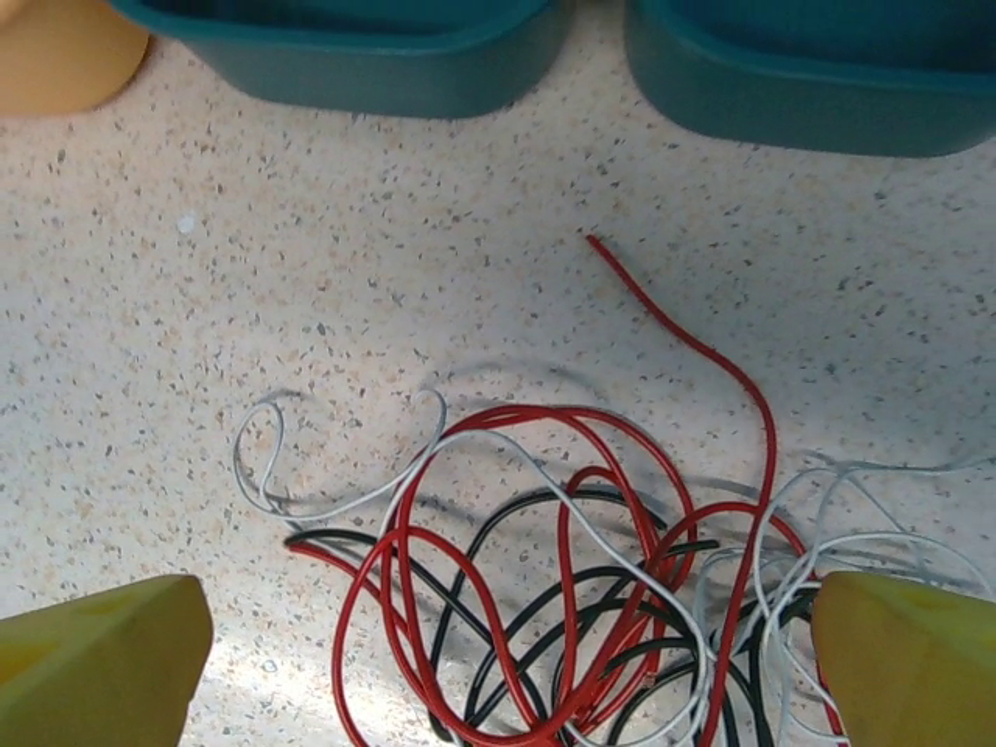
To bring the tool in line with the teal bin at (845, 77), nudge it right.
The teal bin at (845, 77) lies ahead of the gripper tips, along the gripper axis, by 113 mm.
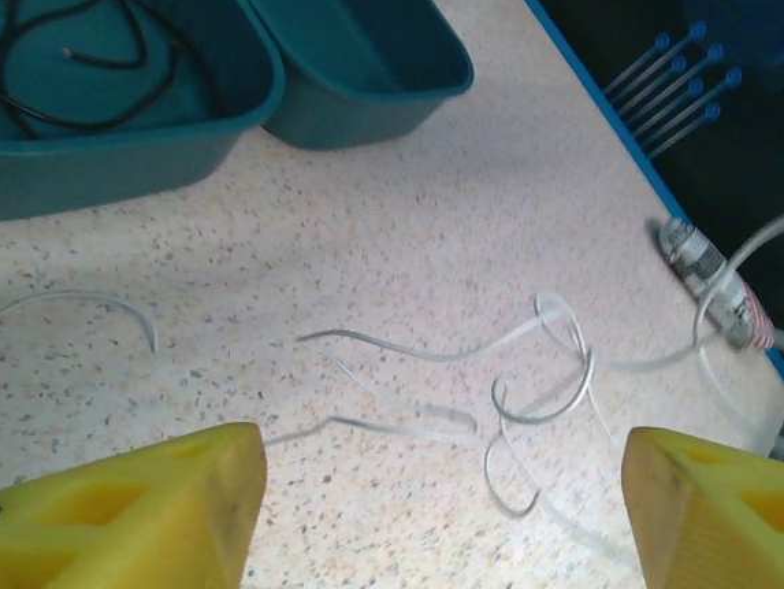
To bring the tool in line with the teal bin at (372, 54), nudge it left.
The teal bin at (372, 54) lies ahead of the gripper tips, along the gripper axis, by 376 mm.
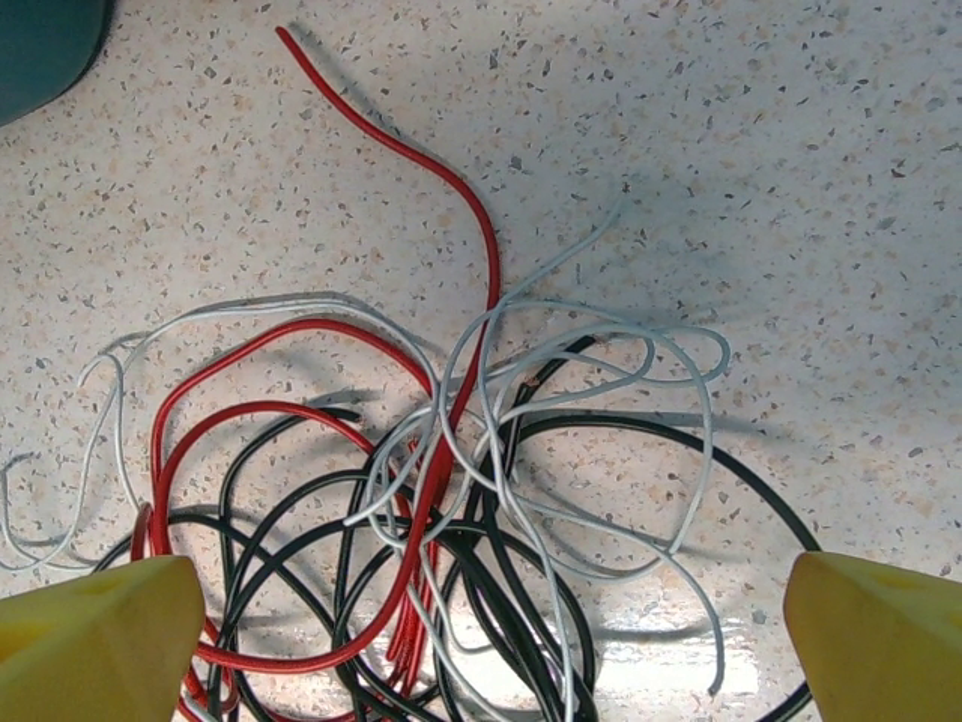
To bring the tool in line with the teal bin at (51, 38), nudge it left.
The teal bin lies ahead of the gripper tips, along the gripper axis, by 143 mm.
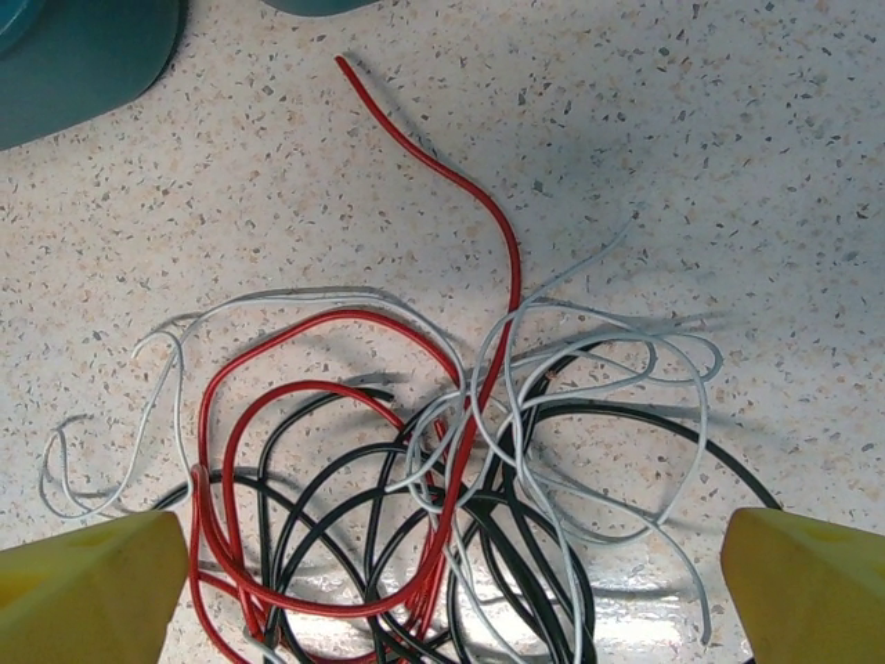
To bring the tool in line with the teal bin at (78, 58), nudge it left.
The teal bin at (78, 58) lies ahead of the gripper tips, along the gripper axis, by 133 mm.
